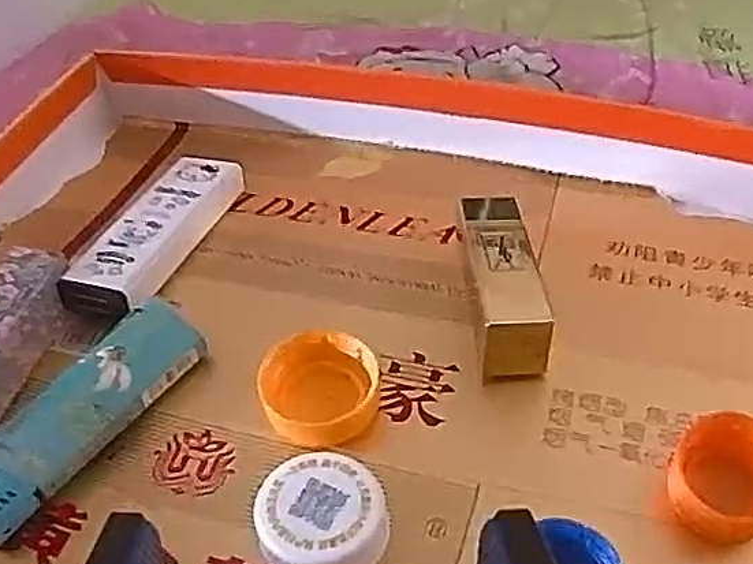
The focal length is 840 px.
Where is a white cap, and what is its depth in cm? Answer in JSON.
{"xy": [321, 514], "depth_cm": 18.2}
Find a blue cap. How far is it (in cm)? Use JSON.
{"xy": [588, 555], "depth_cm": 16.9}
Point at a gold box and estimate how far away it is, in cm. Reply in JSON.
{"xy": [506, 287], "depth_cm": 21.6}
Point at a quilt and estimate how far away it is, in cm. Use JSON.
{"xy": [611, 3], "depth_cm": 39.8}
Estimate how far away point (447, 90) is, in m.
0.281
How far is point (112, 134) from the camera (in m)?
0.332
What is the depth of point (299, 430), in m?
0.203
